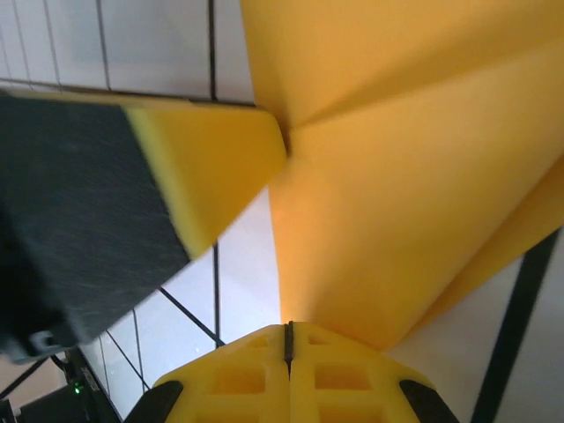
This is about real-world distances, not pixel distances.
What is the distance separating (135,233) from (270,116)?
0.04 m

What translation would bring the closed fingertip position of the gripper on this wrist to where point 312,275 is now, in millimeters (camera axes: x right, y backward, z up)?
(7, -8, 17)

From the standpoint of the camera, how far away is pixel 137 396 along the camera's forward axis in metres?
0.28

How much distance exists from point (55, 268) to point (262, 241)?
0.200ft

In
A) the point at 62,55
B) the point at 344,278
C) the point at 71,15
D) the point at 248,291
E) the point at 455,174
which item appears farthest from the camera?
the point at 62,55

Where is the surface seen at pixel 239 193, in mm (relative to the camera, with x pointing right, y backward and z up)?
(-10, -84, 5)

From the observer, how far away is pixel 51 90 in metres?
0.27

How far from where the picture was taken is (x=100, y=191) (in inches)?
2.74

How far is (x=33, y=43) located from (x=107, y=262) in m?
0.30

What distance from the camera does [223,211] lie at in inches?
3.17

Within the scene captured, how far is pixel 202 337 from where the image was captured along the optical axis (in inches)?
6.58

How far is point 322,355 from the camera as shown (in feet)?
0.24

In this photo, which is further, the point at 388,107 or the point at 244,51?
the point at 244,51

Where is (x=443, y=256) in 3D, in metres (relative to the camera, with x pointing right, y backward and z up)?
(0.034, -0.072, -0.009)

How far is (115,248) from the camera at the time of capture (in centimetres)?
7.4

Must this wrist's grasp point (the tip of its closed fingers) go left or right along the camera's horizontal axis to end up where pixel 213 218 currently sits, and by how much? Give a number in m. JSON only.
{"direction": "left", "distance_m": 0.017}

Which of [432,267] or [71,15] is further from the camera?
[71,15]

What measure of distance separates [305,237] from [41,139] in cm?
6.7

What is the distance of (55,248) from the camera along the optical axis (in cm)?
7.1

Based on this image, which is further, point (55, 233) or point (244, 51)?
point (244, 51)

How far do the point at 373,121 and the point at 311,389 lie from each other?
57 millimetres

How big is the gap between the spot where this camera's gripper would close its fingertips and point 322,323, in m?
0.01

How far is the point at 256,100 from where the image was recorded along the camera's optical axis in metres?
0.10

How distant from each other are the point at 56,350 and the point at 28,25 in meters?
0.31

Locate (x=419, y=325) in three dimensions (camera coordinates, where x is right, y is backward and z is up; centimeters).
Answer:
(3.2, -8.0, -2.6)

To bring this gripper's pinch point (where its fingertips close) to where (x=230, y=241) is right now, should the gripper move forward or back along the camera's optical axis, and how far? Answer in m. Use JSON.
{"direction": "forward", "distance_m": 0.039}

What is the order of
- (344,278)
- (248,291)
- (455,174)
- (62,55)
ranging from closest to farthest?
(455,174)
(344,278)
(248,291)
(62,55)
